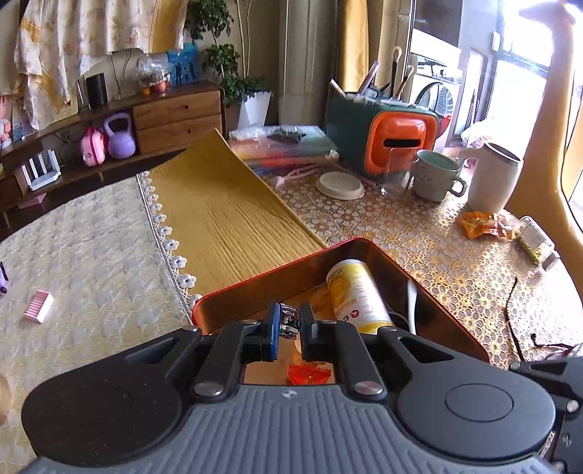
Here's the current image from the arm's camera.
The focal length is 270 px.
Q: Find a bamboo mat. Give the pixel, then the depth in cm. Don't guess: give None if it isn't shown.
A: None
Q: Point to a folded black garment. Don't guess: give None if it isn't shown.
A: None
